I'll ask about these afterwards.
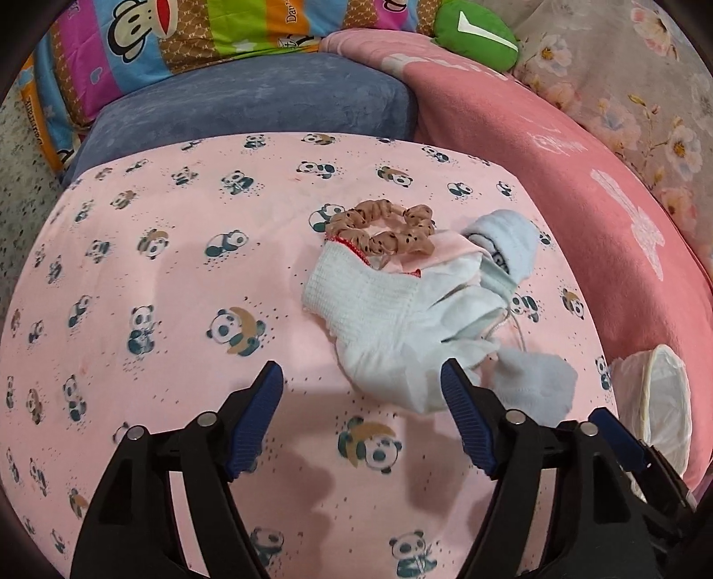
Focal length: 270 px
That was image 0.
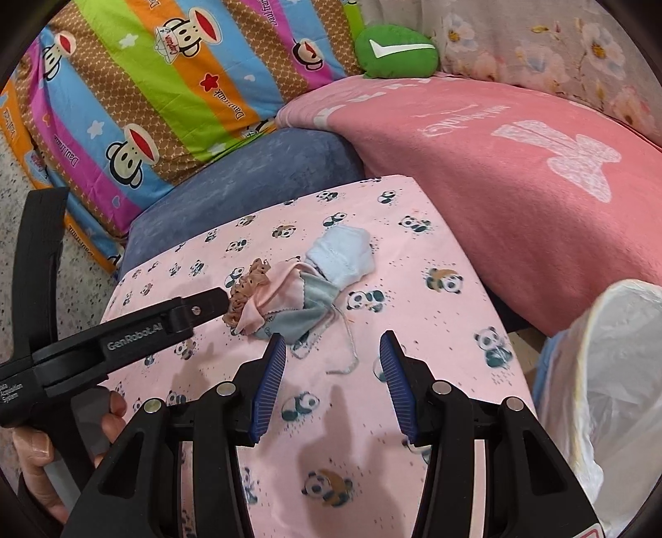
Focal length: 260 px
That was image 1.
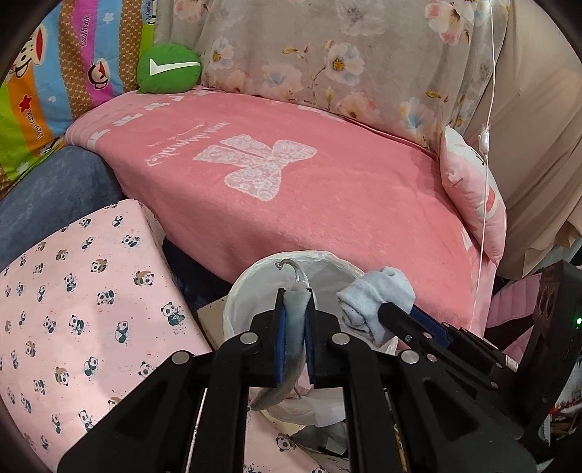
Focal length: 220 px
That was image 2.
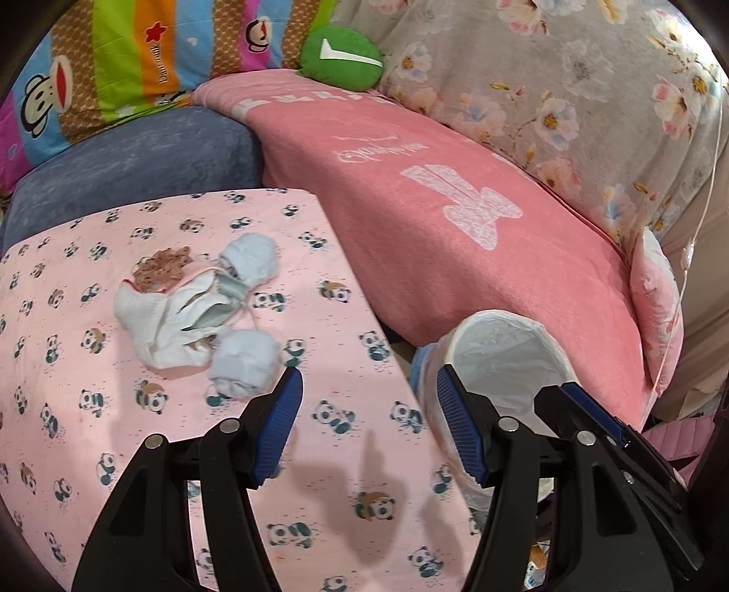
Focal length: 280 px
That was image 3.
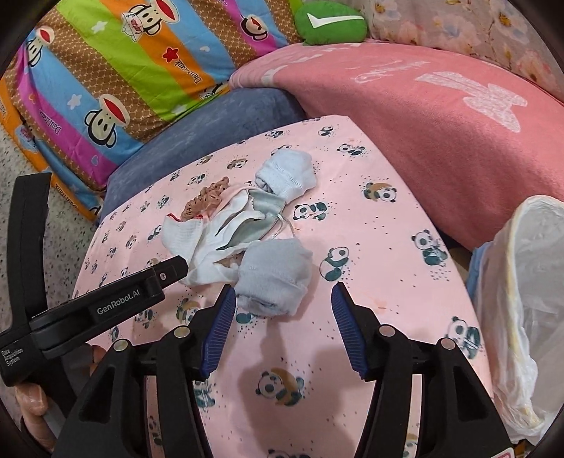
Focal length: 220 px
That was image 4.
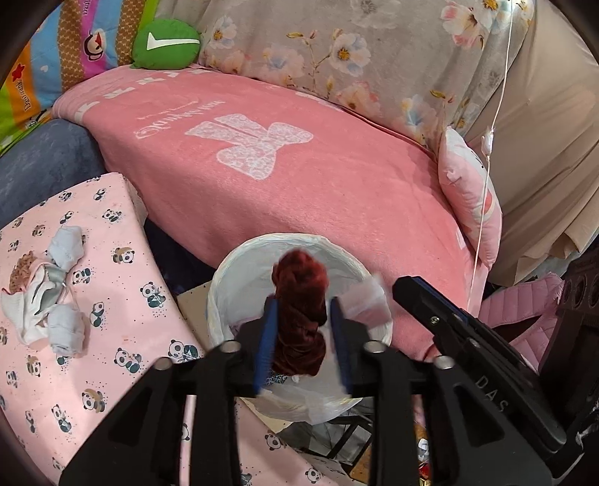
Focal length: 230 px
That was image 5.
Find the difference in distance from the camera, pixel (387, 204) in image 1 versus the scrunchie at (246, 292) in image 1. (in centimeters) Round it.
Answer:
9
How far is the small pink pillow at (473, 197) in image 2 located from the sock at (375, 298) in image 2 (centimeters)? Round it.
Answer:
52
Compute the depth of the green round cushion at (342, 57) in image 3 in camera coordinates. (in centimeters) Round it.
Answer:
79
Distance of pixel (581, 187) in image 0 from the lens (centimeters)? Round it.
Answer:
28
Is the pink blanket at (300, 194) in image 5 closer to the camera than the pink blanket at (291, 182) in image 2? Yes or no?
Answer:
Yes
